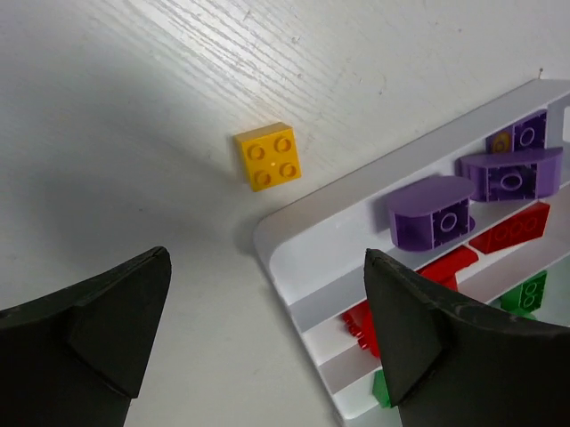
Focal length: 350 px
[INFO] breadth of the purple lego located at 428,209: 0.053 m
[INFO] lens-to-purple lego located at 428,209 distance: 0.228 m
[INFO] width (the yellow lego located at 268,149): 0.031 m
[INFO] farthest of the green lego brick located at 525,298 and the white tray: the green lego brick
